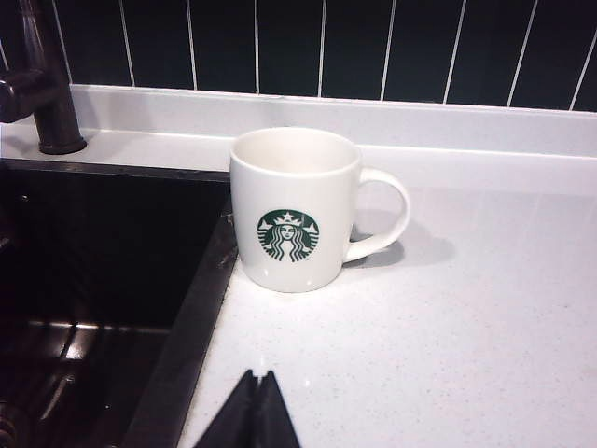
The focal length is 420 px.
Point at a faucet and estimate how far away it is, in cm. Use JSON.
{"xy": [42, 84], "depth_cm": 43.7}
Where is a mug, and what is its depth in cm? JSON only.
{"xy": [296, 210], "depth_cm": 25.4}
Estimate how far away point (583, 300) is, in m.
0.299
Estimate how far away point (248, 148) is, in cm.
29.1
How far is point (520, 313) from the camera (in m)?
0.284
